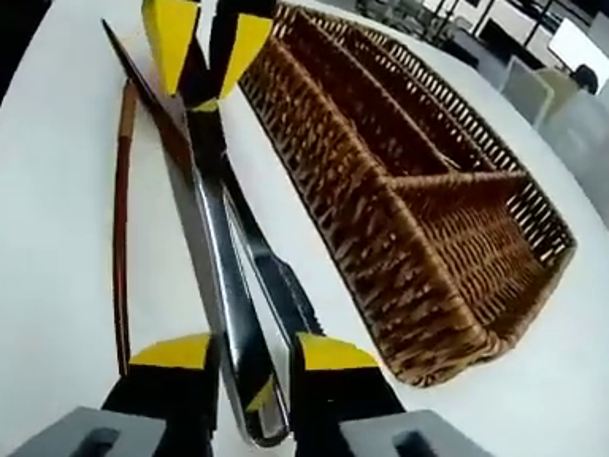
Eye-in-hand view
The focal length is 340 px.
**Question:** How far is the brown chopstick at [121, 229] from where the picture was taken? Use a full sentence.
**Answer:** The brown chopstick at [121, 229] lies at roughly 13.6 cm from the camera.

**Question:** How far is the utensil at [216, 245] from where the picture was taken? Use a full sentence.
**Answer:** The utensil at [216, 245] lies at roughly 14.2 cm from the camera.

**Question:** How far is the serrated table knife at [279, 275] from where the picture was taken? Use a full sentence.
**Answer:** The serrated table knife at [279, 275] lies at roughly 15.7 cm from the camera.

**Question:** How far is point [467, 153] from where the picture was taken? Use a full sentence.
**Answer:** Point [467, 153] lies at roughly 27.2 cm from the camera.

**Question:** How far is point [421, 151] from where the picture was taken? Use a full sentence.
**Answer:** Point [421, 151] lies at roughly 22.1 cm from the camera.

